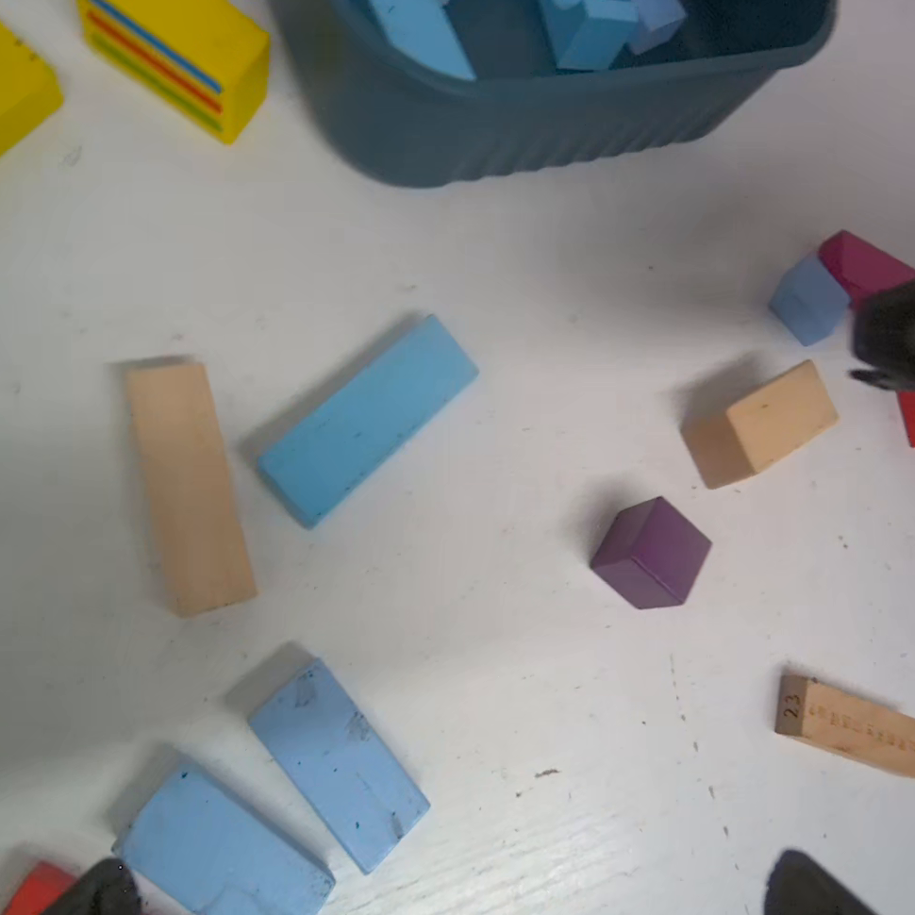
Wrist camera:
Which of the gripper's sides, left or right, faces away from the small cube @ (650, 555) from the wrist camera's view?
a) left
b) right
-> a)
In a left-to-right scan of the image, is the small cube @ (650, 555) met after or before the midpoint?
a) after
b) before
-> a)
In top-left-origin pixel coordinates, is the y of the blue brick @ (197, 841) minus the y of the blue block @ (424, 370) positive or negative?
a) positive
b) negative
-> a)
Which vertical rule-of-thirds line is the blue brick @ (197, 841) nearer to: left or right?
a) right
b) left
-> b)
